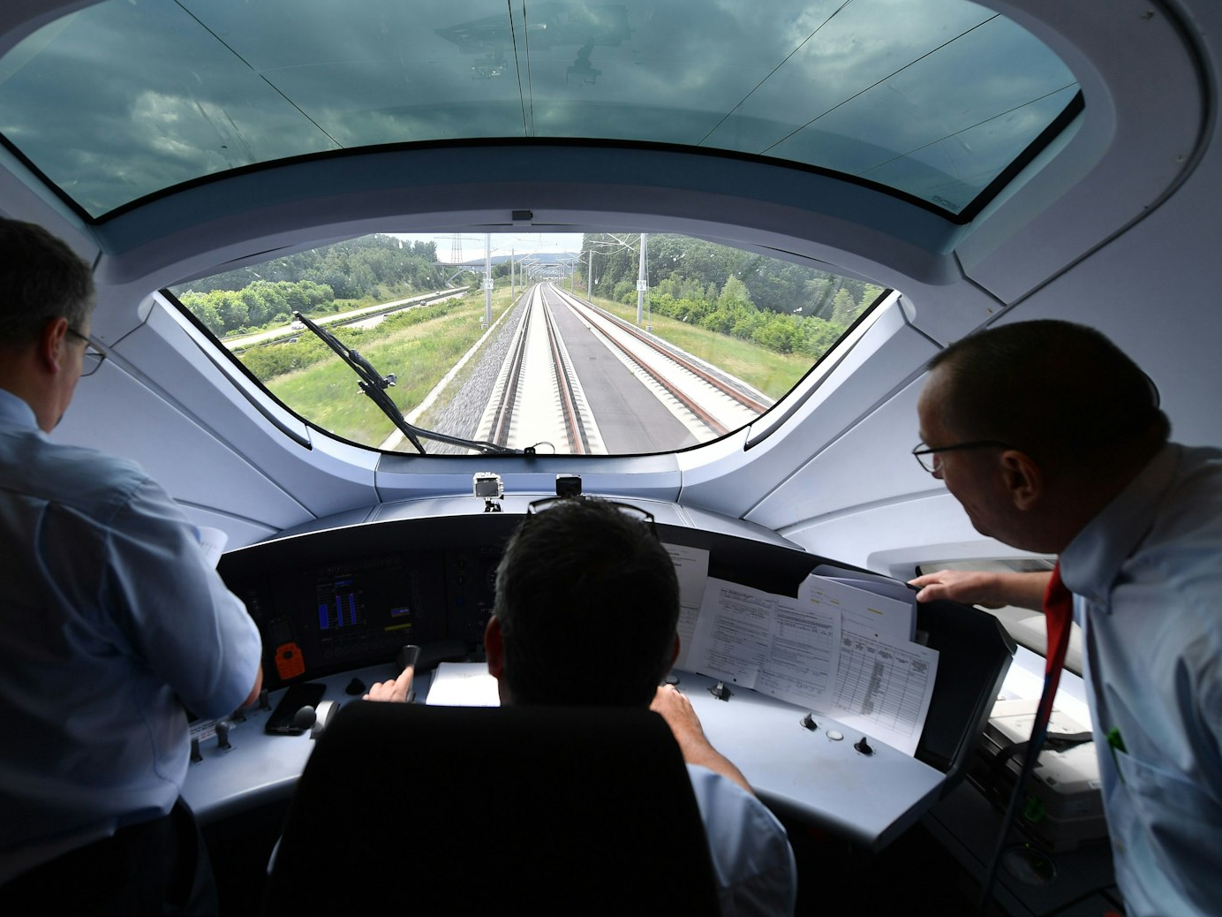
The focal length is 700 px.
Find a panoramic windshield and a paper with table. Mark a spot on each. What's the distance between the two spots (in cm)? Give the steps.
Panoramic windshield: at (529, 65), depth ≈ 109.6 cm
Paper with table: at (824, 649), depth ≈ 119.4 cm
Difference in the image plane ≈ 108.1 cm
Depth difference = 119.4 − 109.6 = 9.8 cm
Straight-line distance = √(difference in the image plane² + depth difference²) = √(108.1² + 9.8²) = 108.5 cm
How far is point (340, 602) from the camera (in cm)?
135.8
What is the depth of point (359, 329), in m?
1.752
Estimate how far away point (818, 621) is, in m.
1.193
